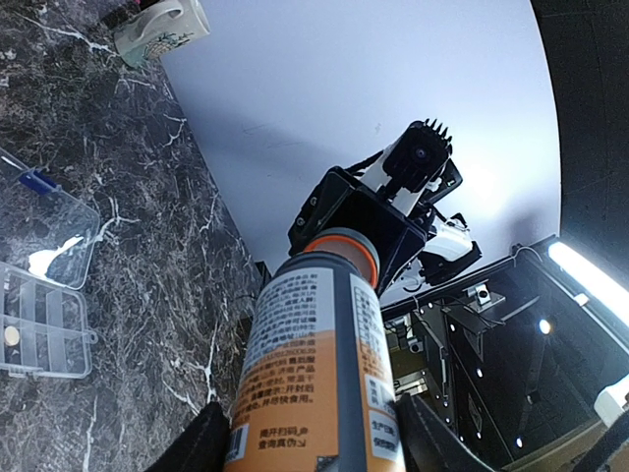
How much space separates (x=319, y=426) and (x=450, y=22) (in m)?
0.874

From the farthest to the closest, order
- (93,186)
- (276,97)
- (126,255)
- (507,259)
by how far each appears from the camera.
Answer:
(507,259), (276,97), (126,255), (93,186)

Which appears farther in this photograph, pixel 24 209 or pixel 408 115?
pixel 408 115

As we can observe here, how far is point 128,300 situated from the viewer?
11.74 inches

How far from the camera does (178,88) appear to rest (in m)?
0.686

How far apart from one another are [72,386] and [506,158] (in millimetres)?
993

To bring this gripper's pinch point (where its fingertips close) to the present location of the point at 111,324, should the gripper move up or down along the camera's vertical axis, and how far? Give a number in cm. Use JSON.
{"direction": "down", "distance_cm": 2.4}

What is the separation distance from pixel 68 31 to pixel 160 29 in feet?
0.486

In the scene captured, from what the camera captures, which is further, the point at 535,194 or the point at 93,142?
the point at 535,194

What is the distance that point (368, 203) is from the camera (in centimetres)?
25.7

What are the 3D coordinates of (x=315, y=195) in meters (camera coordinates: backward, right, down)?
(-0.261, 0.008, -0.033)

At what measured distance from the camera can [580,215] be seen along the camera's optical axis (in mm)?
2569

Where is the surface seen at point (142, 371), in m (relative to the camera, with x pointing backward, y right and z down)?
(-0.277, -0.155, 0.127)

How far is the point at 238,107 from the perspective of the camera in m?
0.721

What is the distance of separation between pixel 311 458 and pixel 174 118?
2.103ft

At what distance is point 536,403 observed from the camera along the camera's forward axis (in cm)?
348.1

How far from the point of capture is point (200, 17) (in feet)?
1.481

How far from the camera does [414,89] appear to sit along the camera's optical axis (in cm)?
72.0

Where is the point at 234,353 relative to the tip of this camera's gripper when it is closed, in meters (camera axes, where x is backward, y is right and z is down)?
(-0.405, -0.114, 0.127)

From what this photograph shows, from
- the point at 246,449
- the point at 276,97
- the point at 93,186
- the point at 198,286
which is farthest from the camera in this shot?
the point at 276,97

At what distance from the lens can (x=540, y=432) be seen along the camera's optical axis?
10.872 ft

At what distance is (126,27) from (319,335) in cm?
54.5

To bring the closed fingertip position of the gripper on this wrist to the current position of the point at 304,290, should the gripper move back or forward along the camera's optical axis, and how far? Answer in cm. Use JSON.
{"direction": "forward", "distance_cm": 2.5}

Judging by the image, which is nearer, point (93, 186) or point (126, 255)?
point (93, 186)

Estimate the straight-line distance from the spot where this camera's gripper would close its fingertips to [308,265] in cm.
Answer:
5.8

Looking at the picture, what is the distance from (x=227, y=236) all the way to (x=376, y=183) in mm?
460

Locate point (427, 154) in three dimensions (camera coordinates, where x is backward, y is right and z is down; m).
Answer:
(-0.223, 0.085, -0.058)
